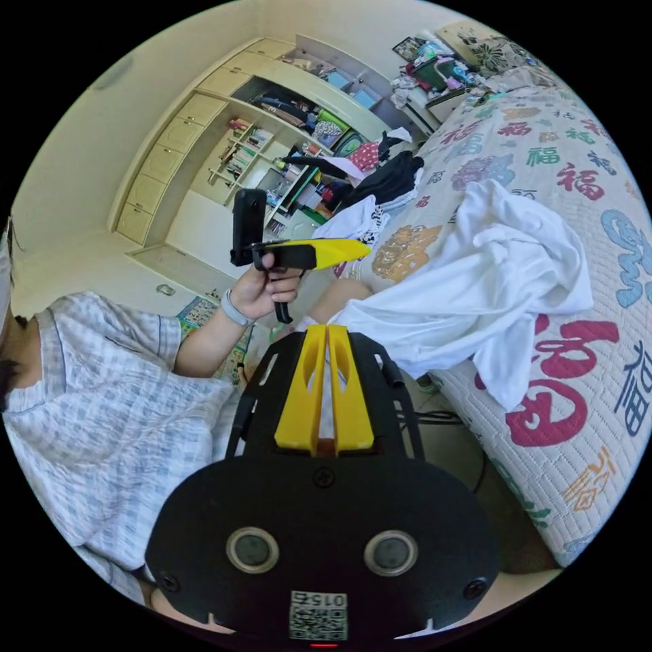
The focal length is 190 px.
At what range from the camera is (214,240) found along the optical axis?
2184mm

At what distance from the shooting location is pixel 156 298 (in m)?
1.21

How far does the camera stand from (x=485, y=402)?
171 mm

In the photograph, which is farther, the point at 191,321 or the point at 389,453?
the point at 191,321

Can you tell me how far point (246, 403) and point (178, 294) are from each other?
1.98 metres

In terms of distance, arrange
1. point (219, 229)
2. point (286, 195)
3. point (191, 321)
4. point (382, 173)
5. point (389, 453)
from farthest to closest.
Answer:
point (219, 229), point (286, 195), point (191, 321), point (382, 173), point (389, 453)

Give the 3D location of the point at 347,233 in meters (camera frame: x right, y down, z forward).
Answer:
(0.061, -0.284, 0.519)

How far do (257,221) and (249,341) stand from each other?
1.61m

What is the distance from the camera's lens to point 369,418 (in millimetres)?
65

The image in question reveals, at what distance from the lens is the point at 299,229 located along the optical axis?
1.94m

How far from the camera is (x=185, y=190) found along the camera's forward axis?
1677 mm

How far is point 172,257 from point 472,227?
2.83 m

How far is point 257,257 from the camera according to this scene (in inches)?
7.83

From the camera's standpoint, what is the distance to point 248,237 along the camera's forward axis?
0.22 m

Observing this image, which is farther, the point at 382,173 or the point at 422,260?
the point at 382,173

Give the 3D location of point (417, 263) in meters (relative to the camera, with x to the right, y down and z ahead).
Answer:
(0.183, -0.134, 0.347)

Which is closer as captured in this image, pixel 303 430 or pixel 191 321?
pixel 303 430

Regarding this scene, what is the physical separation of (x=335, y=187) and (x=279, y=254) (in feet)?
7.72

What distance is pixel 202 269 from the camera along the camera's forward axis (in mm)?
2158

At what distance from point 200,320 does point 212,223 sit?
1.56 m

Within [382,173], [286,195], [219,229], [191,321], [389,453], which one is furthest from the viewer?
[219,229]

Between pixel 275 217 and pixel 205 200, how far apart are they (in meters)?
1.15

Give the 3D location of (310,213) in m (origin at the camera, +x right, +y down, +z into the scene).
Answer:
(-0.198, -1.371, 1.997)
